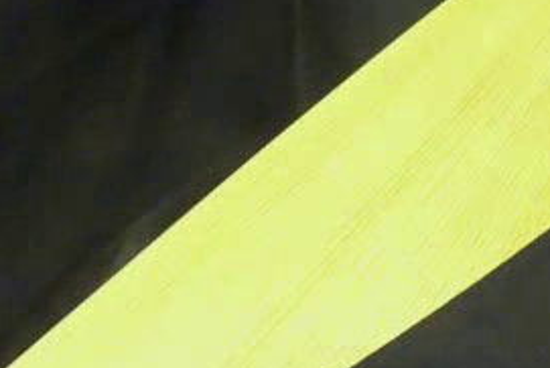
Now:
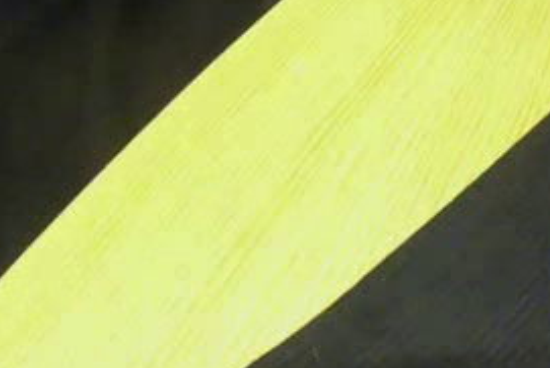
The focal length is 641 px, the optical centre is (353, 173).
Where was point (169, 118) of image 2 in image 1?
[223, 196]
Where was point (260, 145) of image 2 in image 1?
[299, 232]
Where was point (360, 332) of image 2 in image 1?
out of view
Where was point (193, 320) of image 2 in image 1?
out of view
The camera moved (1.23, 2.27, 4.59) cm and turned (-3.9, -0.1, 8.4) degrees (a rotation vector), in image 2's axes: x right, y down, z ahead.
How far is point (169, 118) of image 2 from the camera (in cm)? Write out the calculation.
In image 1: (223, 196)
Lens distortion: too large to triangulate
Estimated depth ≈ 22.0 cm
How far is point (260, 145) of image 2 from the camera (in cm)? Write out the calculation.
In image 1: (299, 232)
Lens distortion: too large to triangulate
Estimated depth ≈ 20.8 cm
